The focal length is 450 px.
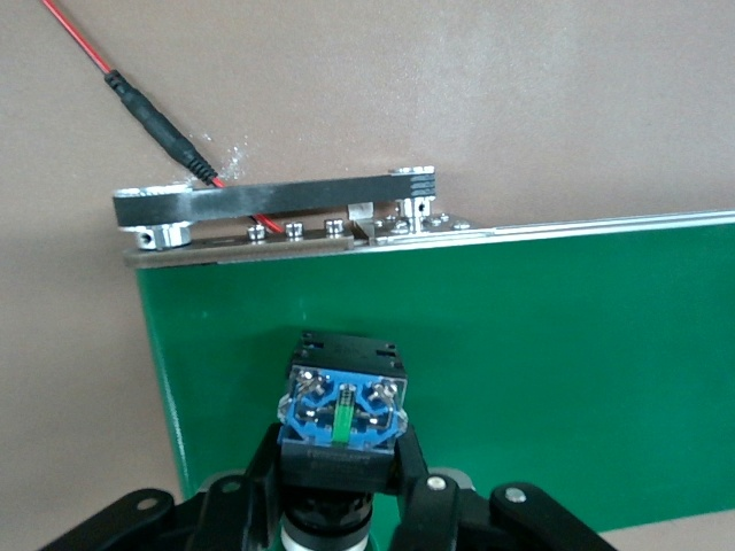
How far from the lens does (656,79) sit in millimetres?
232

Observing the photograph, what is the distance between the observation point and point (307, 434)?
0.430 feet

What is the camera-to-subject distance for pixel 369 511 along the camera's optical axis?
144 millimetres

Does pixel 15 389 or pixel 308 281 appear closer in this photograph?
pixel 308 281

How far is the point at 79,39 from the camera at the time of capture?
0.19 m

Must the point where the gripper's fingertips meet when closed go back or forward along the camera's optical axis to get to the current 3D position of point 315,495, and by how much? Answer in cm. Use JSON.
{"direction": "back", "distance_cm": 2.7}

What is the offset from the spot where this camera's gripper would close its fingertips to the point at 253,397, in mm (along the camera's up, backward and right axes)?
(17, -7, -35)

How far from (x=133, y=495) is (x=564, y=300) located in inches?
6.30

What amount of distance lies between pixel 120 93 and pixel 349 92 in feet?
0.34

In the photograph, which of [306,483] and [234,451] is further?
[234,451]

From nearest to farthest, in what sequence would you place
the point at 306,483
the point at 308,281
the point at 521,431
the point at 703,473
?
1. the point at 306,483
2. the point at 308,281
3. the point at 521,431
4. the point at 703,473

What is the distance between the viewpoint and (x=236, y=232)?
0.19 m

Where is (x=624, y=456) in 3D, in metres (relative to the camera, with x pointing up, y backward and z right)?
(-0.081, -0.203, 0.116)

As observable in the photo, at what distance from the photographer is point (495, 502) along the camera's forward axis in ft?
0.35

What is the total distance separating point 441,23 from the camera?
210mm

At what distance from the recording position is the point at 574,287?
0.585 ft

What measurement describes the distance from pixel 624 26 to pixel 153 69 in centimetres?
22.9

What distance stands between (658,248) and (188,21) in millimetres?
222

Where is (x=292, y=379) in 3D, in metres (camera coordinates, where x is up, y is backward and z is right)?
(-0.030, -0.136, -0.024)

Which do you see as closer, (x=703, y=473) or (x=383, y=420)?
(x=383, y=420)

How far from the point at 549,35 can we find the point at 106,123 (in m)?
0.21

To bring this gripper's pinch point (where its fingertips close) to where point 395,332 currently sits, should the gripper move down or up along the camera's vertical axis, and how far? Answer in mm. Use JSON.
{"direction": "up", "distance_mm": 42}

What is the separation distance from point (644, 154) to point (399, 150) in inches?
5.43

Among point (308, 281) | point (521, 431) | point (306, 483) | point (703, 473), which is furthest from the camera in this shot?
point (703, 473)

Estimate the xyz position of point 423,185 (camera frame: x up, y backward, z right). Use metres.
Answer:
(0.041, -0.191, 0.022)

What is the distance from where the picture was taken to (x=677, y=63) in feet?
0.76

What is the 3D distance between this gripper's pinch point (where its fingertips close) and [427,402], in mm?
40
